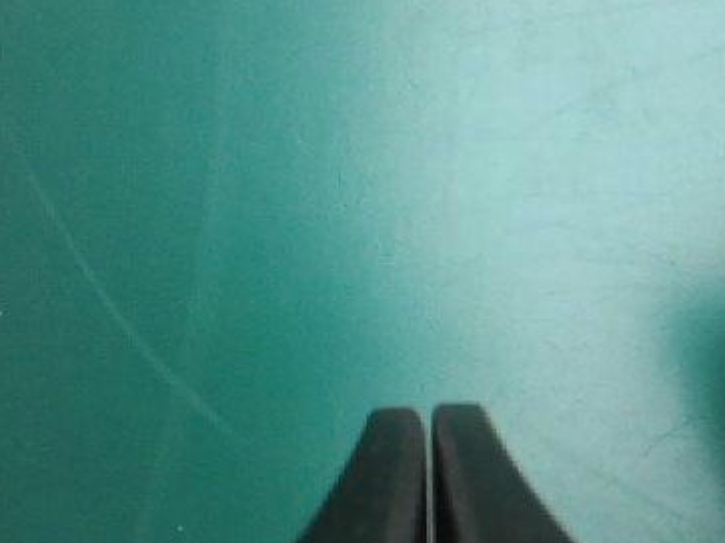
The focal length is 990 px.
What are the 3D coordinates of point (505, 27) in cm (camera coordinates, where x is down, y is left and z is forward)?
(-7.1, -4.2, 28.3)

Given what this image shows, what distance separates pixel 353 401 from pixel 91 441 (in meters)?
0.07

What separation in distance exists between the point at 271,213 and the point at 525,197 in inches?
2.88

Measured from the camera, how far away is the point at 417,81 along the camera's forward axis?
28.3cm

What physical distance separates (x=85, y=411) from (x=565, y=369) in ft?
0.44

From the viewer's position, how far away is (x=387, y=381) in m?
0.28

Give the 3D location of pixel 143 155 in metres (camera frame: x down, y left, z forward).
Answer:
(-0.033, 0.062, 0.282)

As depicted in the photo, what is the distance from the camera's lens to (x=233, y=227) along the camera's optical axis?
11.11 inches

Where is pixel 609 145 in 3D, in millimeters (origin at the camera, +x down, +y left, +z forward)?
(-37, -72, 283)

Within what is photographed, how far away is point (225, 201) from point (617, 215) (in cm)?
11.3

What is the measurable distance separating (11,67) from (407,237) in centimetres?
12.1

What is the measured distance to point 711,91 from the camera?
0.930 ft

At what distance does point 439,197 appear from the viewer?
0.28 m

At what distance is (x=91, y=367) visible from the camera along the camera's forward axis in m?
0.28

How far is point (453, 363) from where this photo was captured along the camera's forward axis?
28.3 centimetres

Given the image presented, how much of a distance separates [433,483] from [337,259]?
0.601 ft

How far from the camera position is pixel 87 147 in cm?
28.2

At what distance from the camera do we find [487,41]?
28.3cm
